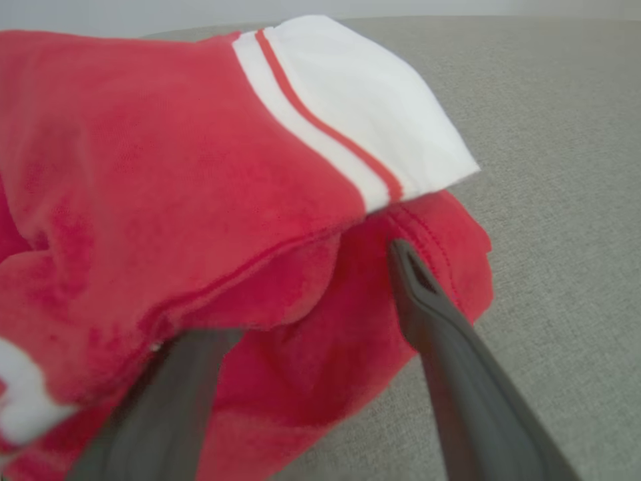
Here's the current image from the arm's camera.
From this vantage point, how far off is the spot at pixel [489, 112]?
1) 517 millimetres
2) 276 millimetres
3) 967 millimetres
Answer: 2
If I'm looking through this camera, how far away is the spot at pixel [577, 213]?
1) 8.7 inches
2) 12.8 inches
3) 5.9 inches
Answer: 1
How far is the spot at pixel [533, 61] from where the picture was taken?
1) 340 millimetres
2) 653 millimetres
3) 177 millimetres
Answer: 1
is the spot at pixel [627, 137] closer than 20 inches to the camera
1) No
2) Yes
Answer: 2
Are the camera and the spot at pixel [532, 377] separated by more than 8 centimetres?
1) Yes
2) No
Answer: 1
